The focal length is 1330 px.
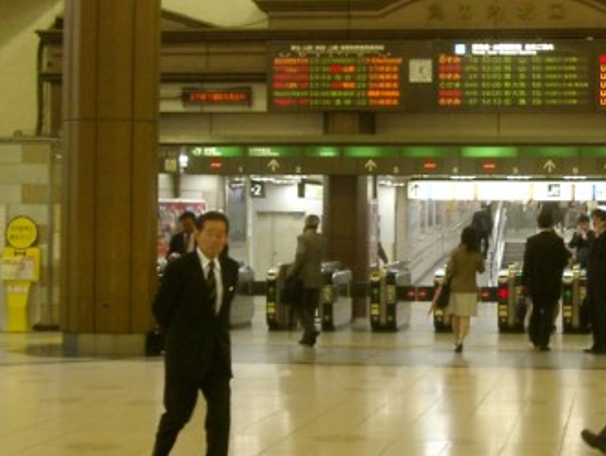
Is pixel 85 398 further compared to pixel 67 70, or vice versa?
pixel 67 70

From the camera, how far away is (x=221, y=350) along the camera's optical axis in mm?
7703

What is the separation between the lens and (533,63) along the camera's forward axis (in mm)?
19387

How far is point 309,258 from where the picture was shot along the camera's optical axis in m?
15.7

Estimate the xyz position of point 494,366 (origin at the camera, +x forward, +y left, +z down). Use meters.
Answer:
(13.81, -2.01, 1.45)

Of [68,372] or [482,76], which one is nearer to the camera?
[68,372]

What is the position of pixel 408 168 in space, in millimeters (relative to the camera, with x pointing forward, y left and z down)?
(18600, -1487, -840)

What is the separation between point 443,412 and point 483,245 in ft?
38.6

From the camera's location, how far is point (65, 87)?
581 inches

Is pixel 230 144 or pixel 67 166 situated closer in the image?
pixel 67 166

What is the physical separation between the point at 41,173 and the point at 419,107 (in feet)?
18.4

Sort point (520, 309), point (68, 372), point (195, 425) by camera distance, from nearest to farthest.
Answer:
1. point (195, 425)
2. point (68, 372)
3. point (520, 309)

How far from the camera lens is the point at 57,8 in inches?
874

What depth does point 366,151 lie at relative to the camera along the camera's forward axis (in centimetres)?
1866

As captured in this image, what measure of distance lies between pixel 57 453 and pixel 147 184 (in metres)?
5.86

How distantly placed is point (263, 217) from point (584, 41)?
226 inches

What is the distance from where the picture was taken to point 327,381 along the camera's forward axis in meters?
12.8

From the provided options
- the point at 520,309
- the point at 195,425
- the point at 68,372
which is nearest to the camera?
the point at 195,425

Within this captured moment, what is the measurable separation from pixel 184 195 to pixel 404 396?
950 centimetres

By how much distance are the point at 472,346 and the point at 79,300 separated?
4774 millimetres

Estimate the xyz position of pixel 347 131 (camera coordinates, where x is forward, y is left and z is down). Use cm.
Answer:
(2013, -69, -146)

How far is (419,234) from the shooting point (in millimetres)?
22249

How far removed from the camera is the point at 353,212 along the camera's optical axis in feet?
67.0
